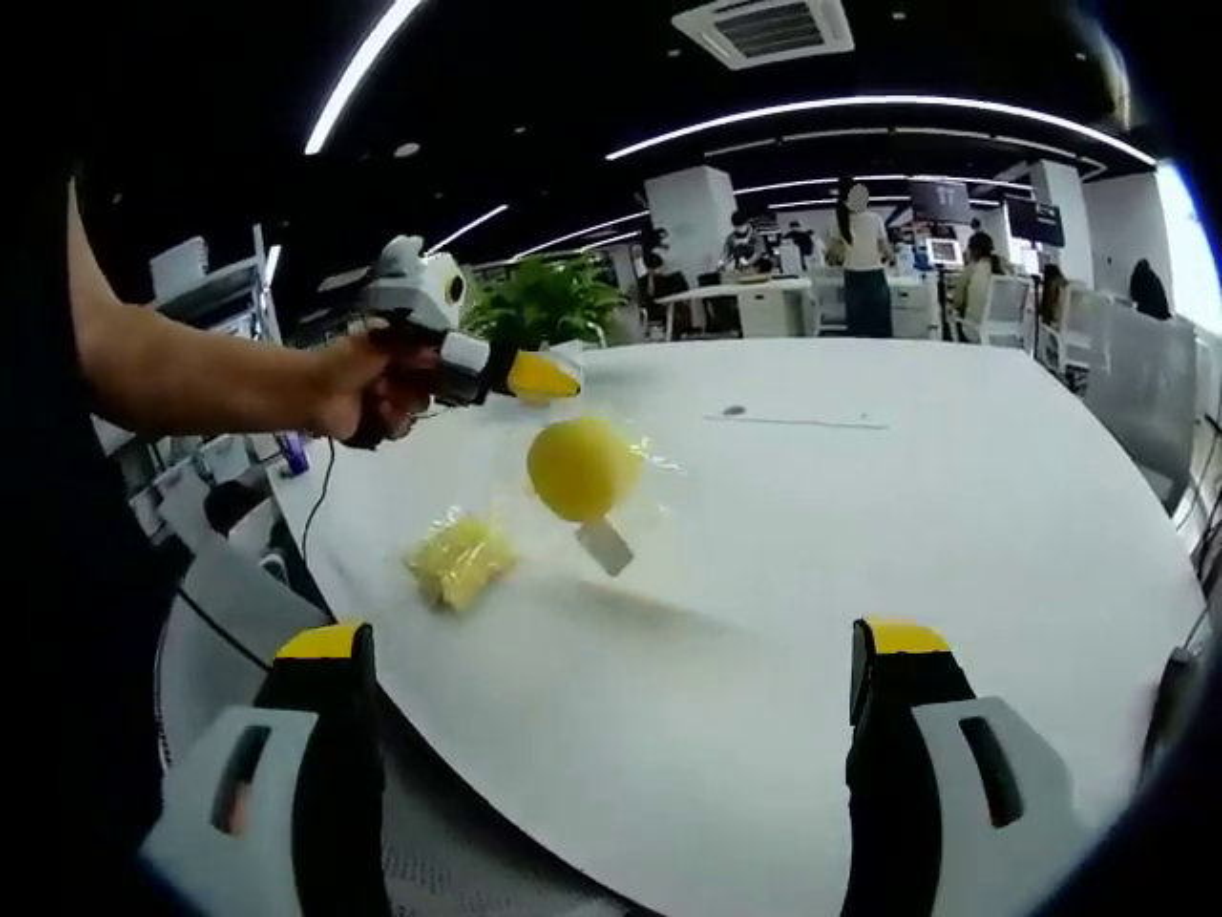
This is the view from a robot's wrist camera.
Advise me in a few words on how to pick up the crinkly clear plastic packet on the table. Pinch it gently, without crushing it.
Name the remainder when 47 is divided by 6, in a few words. The remainder is 5.
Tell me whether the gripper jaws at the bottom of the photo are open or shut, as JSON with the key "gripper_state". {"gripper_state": "open"}
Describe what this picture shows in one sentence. In a busy open-plan office, a person holds a gripper device over a white table with a round yellow object and a plastic-wrapped yellow packet, seen from between the jaws of another gripper.
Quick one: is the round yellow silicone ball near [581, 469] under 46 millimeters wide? No.
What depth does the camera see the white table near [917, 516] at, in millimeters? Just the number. 296
